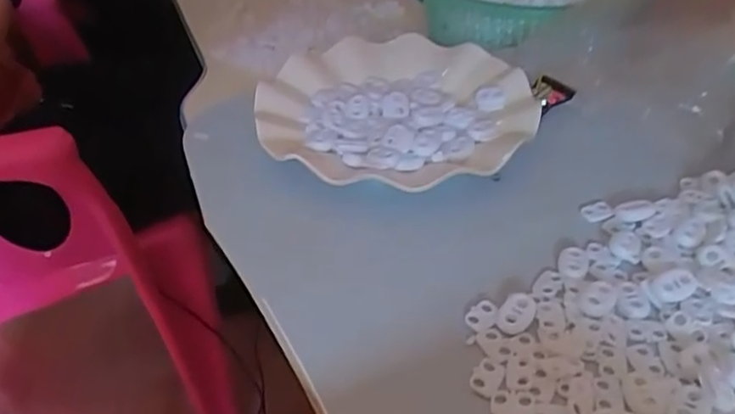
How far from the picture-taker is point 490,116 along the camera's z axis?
1.402 ft

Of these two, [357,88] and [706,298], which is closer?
[706,298]

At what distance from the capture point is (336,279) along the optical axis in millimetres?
492

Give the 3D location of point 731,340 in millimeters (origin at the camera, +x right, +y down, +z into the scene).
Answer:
(163, 60, 294)

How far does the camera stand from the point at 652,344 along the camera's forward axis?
29.9 cm

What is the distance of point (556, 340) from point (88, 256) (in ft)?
2.125

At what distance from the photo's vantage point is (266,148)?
396mm

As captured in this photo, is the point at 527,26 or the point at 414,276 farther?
the point at 527,26

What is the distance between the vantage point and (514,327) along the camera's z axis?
12.01 inches

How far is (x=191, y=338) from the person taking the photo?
0.902 m

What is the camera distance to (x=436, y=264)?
45.8 centimetres

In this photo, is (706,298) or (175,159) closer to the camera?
(706,298)

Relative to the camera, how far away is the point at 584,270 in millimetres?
333

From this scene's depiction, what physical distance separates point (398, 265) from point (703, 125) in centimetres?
21.8

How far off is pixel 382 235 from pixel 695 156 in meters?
0.206

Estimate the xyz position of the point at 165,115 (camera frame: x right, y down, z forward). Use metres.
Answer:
(-0.317, -0.143, 1.032)

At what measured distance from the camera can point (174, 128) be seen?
1005mm

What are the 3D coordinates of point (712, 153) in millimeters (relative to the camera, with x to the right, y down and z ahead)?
(216, -33, 412)

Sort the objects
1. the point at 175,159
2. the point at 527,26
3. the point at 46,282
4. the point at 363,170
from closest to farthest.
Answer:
1. the point at 363,170
2. the point at 527,26
3. the point at 46,282
4. the point at 175,159

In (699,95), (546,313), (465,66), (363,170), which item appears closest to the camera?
(546,313)

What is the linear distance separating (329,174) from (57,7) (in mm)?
986

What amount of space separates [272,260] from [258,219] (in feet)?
0.136

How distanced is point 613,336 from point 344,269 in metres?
0.222
